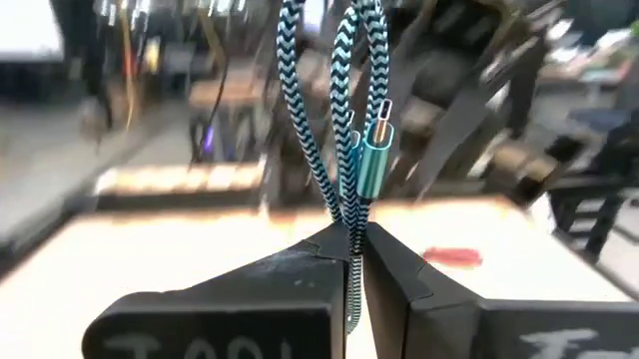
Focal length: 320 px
Out of point x=78, y=140 and point x=599, y=56, which is closer in?
(1) point x=599, y=56
(2) point x=78, y=140
Answer: (1)
Out of point x=30, y=162 and point x=50, y=51, which is closer in?
(1) point x=30, y=162
(2) point x=50, y=51
Answer: (1)
Out of point x=516, y=76 and point x=58, y=54, which is closer in?
(1) point x=58, y=54
(2) point x=516, y=76
Answer: (2)
How much distance lies between point x=78, y=140 and point x=516, y=76, point to point?
(1) 6.86 m
(2) 17.42 m
(3) 4.30 m
(4) 10.93 m
Answer: (3)
